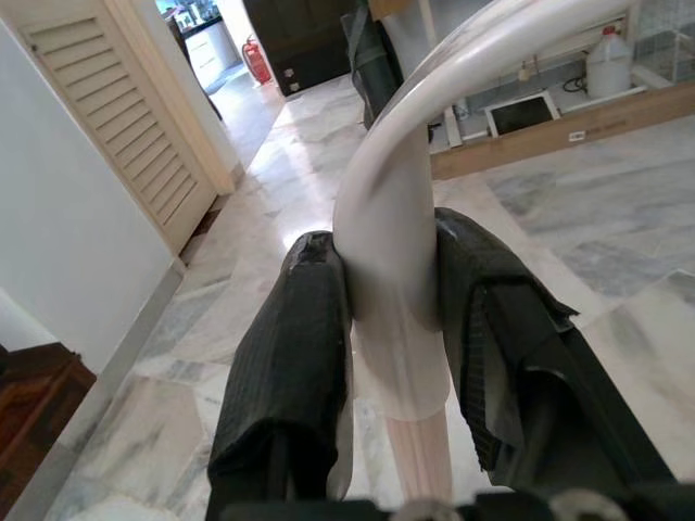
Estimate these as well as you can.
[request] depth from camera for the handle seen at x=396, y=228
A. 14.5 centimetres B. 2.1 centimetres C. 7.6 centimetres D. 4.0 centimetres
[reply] C
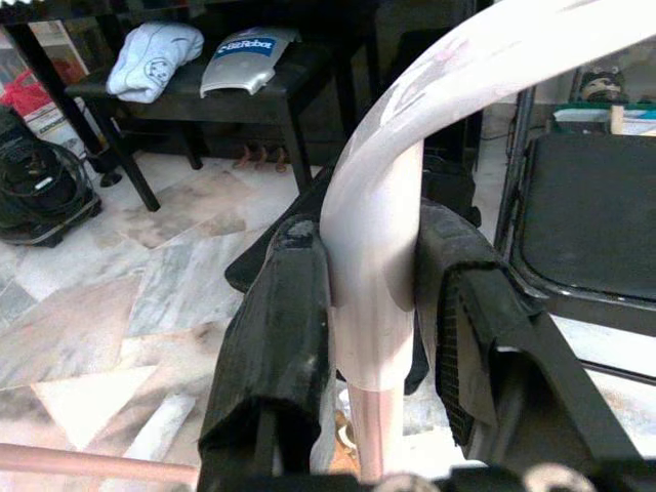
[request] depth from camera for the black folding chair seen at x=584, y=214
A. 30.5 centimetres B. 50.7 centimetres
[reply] B
